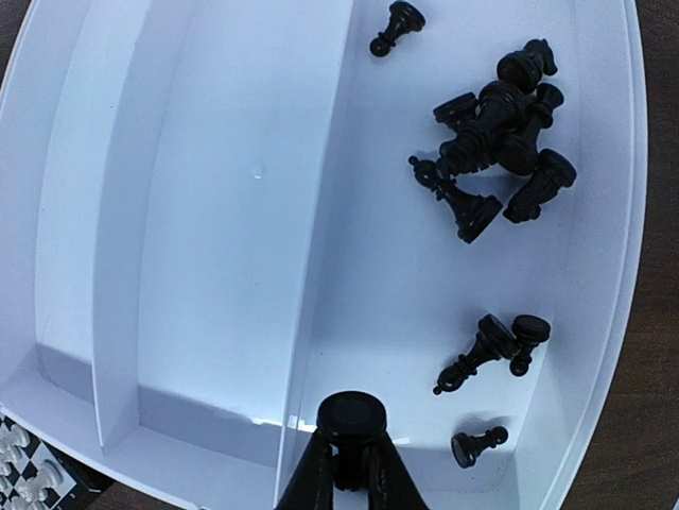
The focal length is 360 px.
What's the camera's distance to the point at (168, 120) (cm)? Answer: 13.6
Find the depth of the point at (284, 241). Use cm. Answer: 13.5
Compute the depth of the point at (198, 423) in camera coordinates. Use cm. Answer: 14.3
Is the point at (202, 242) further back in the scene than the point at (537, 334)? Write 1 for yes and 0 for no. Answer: 1
